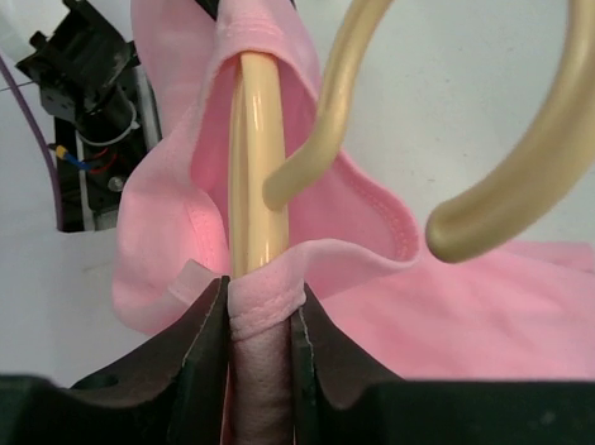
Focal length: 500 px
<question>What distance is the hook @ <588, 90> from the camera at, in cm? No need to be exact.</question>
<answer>8</answer>
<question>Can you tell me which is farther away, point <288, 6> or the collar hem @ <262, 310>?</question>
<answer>point <288, 6></answer>
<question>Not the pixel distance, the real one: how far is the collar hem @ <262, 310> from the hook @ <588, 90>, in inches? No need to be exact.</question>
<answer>3</answer>
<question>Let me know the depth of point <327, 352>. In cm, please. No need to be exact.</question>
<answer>9</answer>
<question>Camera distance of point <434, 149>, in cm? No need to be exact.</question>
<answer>50</answer>
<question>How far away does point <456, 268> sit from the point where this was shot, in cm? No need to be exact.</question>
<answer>42</answer>
